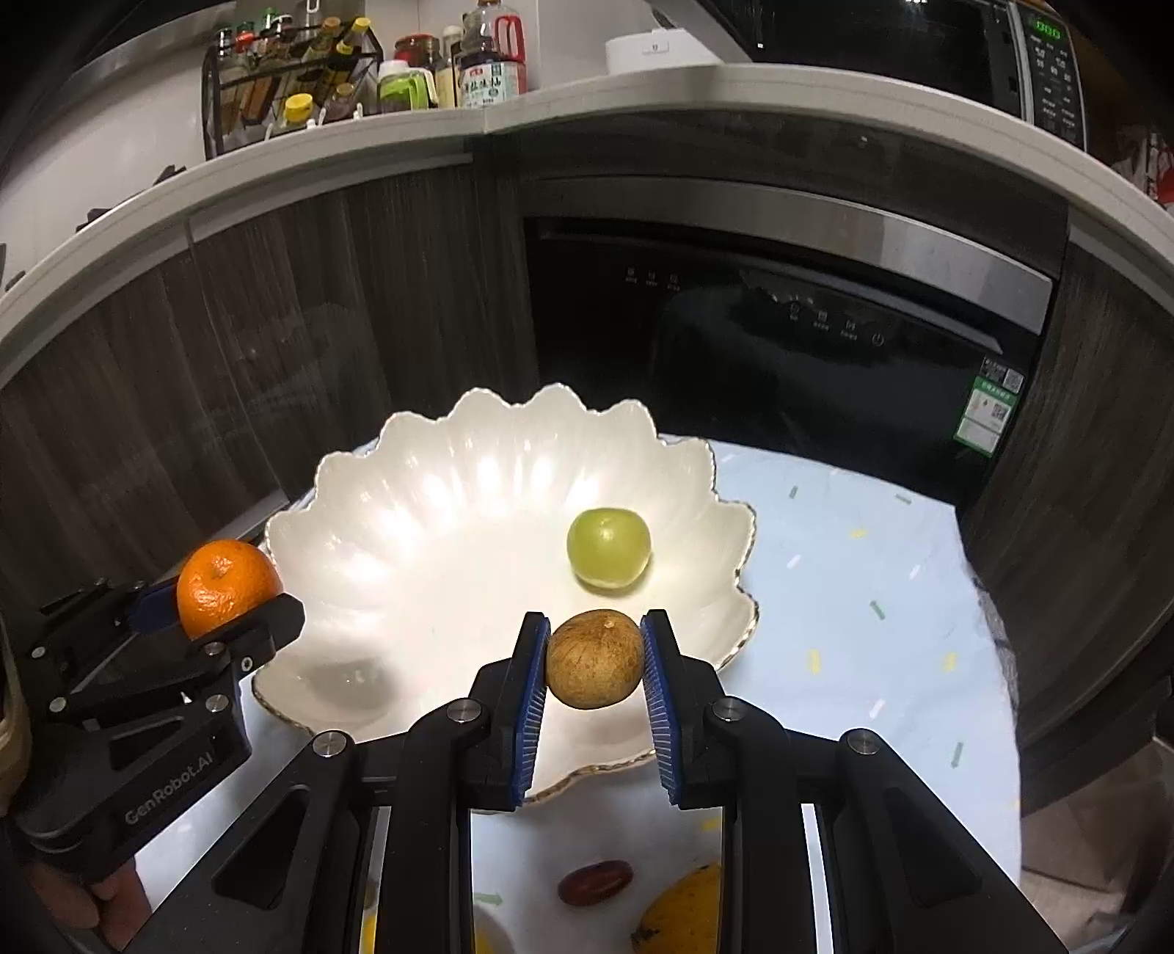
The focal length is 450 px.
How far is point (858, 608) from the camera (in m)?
0.248
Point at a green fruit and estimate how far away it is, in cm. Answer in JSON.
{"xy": [609, 541], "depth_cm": 23.8}
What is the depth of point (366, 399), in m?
0.500
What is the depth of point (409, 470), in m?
0.308
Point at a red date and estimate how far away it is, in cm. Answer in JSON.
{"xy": [588, 886], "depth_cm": 14.1}
